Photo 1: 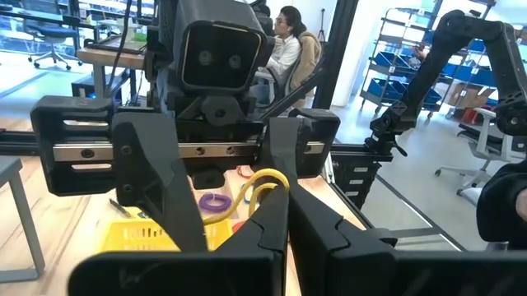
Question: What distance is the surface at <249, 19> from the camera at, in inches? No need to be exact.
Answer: Somewhere near 6 inches.

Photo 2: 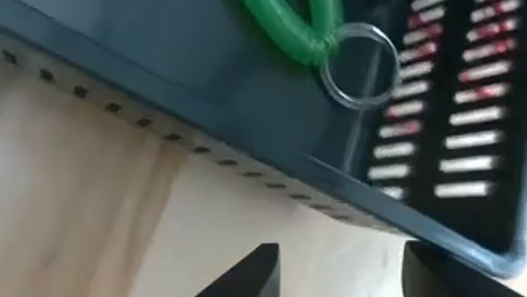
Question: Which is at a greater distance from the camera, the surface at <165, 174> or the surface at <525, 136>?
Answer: The more distant is the surface at <165, 174>.

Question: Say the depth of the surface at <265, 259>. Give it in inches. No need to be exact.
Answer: Looks like 4 inches.

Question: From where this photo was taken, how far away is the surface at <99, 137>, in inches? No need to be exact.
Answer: 5 inches, roughly.

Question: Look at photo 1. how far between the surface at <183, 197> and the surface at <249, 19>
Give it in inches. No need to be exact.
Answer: Approximately 4 inches.

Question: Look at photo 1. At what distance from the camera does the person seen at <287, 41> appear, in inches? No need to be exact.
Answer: Its depth is about 80 inches.

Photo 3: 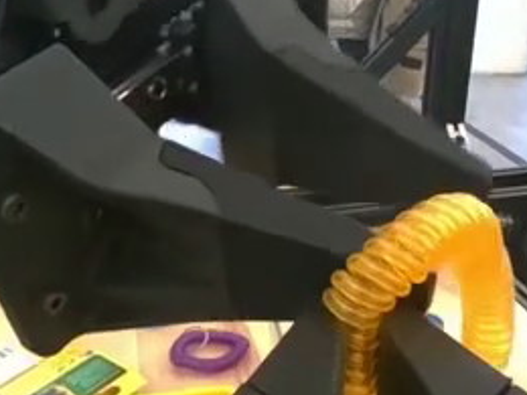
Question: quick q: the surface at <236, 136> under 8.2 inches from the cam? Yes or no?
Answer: Yes.

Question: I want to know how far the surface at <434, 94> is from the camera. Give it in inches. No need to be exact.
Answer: It's roughly 25 inches from the lens.

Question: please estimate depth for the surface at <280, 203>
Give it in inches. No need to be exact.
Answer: Maybe 4 inches.

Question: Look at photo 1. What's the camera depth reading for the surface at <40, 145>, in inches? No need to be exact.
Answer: The camera is 5 inches from the surface at <40, 145>.

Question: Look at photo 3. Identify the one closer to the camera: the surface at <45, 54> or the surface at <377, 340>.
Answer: The surface at <377, 340>.

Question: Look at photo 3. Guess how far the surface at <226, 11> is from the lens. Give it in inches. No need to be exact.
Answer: Roughly 6 inches.

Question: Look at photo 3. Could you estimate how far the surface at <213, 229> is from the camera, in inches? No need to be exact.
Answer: Somewhere near 4 inches.

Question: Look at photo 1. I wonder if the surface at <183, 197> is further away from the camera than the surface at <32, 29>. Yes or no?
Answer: No.

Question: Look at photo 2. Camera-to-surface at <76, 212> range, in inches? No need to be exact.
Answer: Approximately 5 inches.

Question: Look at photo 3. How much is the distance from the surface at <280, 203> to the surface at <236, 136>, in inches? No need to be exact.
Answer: Roughly 2 inches in a straight line.

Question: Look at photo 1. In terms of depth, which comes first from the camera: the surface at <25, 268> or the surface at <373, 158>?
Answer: The nearer one is the surface at <25, 268>.

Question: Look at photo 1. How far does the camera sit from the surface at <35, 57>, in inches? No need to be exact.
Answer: Close to 137 inches.

